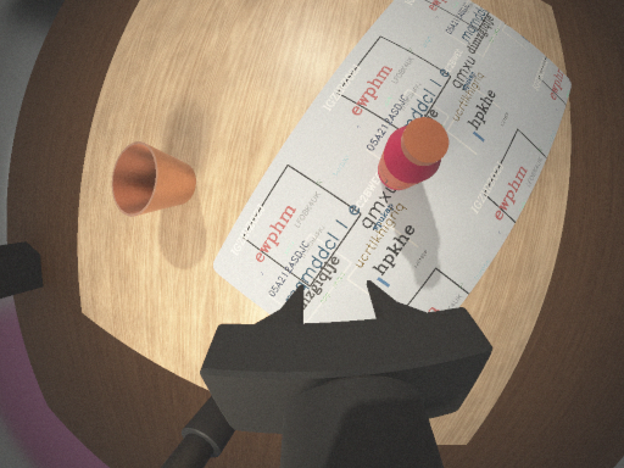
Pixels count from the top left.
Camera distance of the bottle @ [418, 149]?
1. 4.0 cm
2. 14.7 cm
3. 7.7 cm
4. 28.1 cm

2

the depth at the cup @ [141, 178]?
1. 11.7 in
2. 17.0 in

1

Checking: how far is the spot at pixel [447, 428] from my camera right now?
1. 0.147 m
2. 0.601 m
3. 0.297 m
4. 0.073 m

3

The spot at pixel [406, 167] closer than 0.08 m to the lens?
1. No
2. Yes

1

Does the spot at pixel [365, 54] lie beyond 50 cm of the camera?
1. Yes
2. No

2

